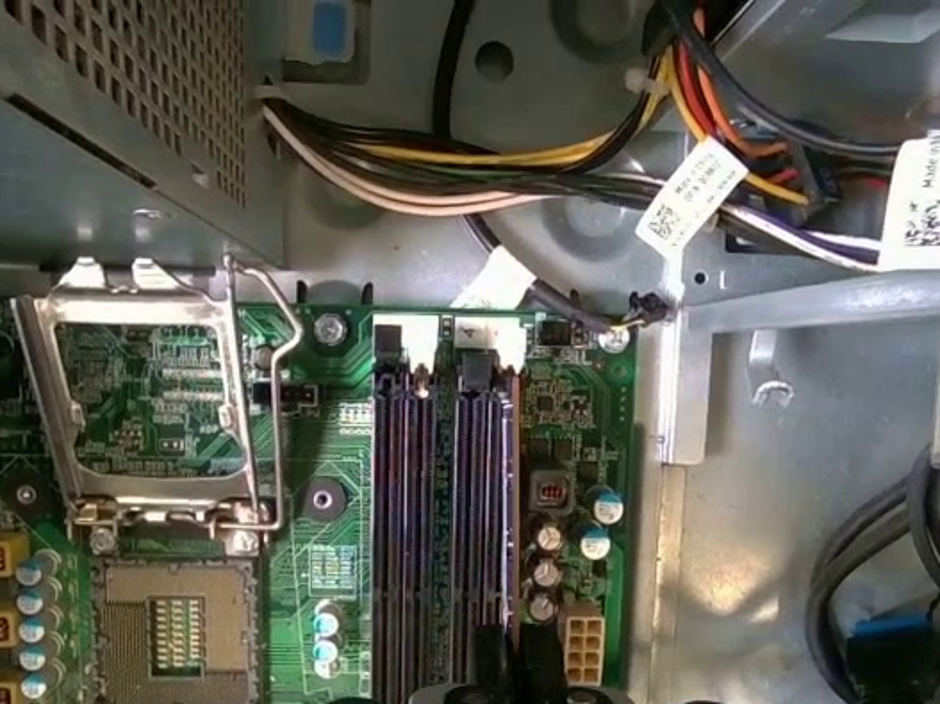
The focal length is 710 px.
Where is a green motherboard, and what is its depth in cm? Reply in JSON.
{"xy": [330, 535], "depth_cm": 18.3}
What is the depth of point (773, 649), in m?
0.211
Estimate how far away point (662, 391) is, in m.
0.191
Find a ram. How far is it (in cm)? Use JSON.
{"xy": [509, 515], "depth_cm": 17.5}
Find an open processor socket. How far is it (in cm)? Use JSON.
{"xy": [172, 626], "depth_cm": 18.3}
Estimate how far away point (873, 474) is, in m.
0.206
